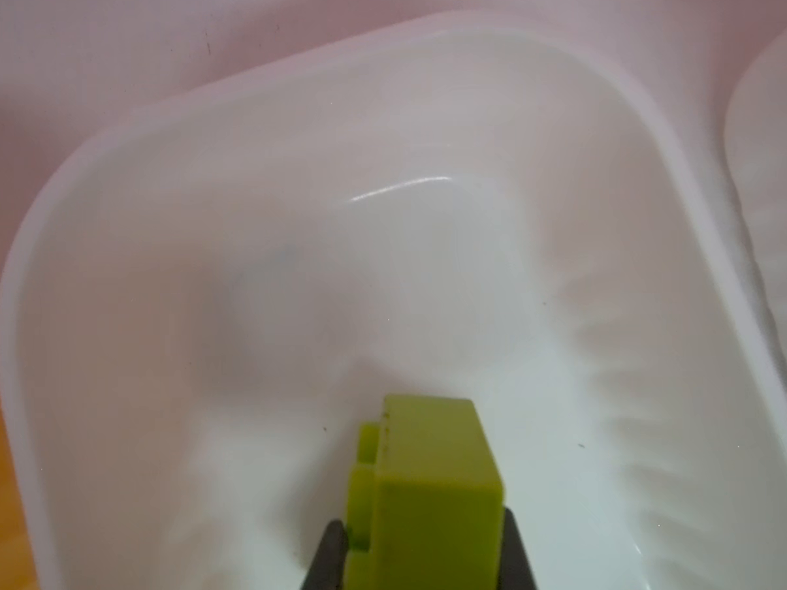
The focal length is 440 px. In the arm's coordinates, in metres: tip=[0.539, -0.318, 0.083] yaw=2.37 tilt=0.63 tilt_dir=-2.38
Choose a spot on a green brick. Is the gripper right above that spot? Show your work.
Green brick: at (427, 528)
Going straight down, the gripper lands at: (368, 555)
Offset right in the picture: about 0.008 m
Offset up in the picture: about 0.015 m
Picture right, in the arm's axes = (cos(yaw), sin(yaw)) = (cos(2.37), sin(2.37)) = (-0.717, 0.697)
Picture up, in the arm's axes = (-sin(yaw), cos(yaw)) = (-0.697, -0.717)
Move = offset right * picture right + offset up * picture up = 0.008 * (-0.717, 0.697) + 0.015 * (-0.697, -0.717) = (-0.016, -0.005) m
Goal = tip + move = (0.539, -0.318) + (-0.016, -0.005) = (0.523, -0.323) m
Distance to move = sqrt((-0.016)^2 + (-0.005)^2) = 0.017 m
Lined up (within 0.02 m)? 0.017 < 0.02, so yes
